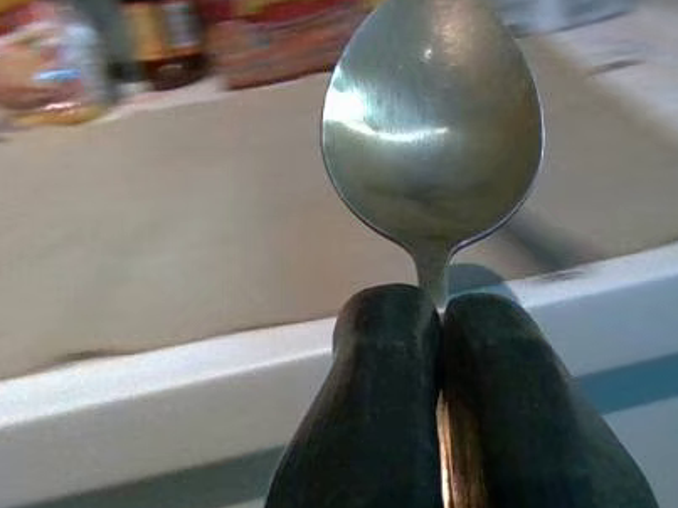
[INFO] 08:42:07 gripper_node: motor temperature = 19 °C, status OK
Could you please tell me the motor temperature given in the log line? 19 °C
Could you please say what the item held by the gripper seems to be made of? Shiny metal
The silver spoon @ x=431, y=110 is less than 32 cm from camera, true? yes
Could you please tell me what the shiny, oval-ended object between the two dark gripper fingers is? It is a spoon.
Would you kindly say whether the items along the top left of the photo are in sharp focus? No, the items along the top left look blurry.
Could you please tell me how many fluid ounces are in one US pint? 16 US fluid ounces
